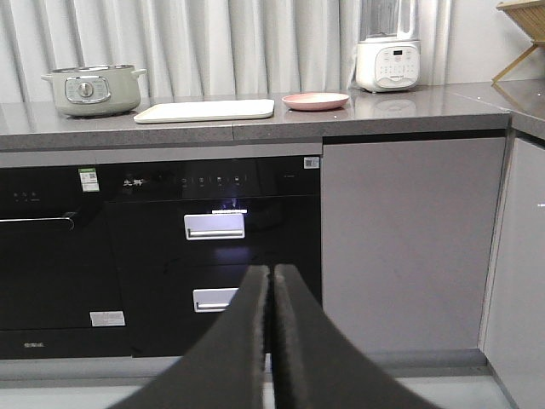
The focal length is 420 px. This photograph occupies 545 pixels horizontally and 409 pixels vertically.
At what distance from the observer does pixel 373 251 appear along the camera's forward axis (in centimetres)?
118.3

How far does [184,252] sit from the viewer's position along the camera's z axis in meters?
1.208

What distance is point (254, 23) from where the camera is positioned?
1.569 meters

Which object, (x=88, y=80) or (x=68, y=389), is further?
(x=68, y=389)

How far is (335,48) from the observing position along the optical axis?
160.9 cm

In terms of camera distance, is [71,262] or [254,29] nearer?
[71,262]

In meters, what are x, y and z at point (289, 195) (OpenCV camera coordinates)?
(0.048, 0.011, 1.132)

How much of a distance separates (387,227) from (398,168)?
0.566 feet

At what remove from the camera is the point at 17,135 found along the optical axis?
3.552ft

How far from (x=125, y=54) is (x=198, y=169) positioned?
30.65 inches

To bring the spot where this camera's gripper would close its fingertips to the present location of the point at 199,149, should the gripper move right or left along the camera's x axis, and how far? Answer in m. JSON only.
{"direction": "left", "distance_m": 0.188}

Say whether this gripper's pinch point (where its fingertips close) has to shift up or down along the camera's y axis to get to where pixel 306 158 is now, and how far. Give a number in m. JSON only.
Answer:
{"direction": "up", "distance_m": 0.117}

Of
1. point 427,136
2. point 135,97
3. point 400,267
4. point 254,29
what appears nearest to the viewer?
point 427,136

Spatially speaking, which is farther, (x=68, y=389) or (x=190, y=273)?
(x=68, y=389)

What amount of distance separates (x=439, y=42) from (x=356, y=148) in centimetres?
75.8

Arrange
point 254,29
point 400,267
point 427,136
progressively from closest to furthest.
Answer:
point 427,136, point 400,267, point 254,29

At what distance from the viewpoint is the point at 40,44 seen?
64.63 inches

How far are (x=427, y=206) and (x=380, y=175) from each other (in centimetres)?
16.0

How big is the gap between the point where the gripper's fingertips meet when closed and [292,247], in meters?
1.071

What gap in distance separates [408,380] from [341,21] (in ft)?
4.166

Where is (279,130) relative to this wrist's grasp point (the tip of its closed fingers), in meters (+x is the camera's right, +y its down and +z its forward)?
(0.019, -0.184, 0.947)

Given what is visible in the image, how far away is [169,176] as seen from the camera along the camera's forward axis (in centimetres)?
112.7

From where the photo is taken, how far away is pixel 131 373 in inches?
53.96

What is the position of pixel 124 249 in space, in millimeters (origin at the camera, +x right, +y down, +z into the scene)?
(-418, 164, 1204)

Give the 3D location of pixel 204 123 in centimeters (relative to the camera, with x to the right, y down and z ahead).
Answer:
(-17.5, -17.6, 109.6)

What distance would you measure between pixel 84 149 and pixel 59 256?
1.104 ft

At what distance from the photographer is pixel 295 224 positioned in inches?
45.71
